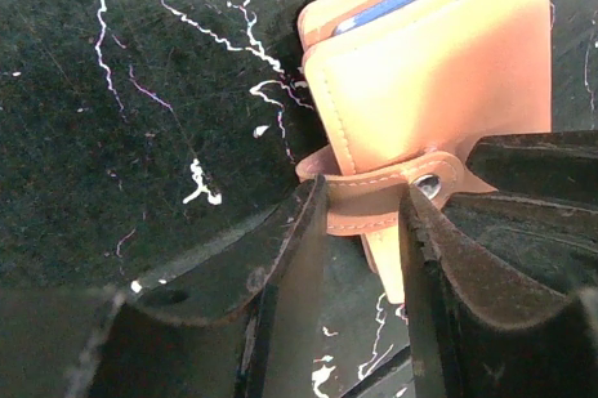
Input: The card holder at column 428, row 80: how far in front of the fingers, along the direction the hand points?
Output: 1.5 centimeters
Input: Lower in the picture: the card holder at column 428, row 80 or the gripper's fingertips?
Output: the gripper's fingertips
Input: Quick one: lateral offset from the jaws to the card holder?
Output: 1.7 centimeters right
